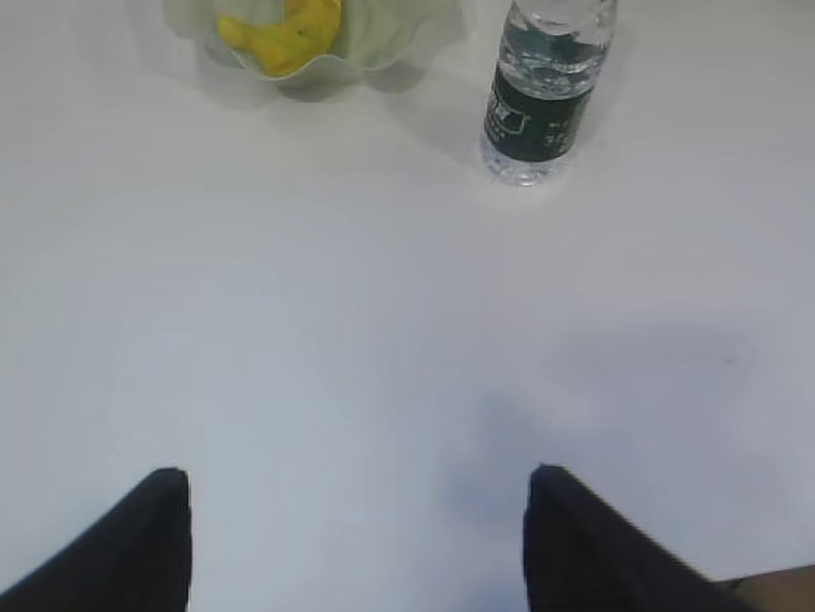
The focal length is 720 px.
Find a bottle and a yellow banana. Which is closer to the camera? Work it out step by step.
Bottle: at (555, 43), depth ≈ 39.0 cm
Yellow banana: at (287, 44), depth ≈ 47.5 cm
Depths: 39.0 < 47.5
Closer: bottle
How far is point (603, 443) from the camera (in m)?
0.41
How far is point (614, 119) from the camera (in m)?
0.51
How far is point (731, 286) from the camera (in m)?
0.45
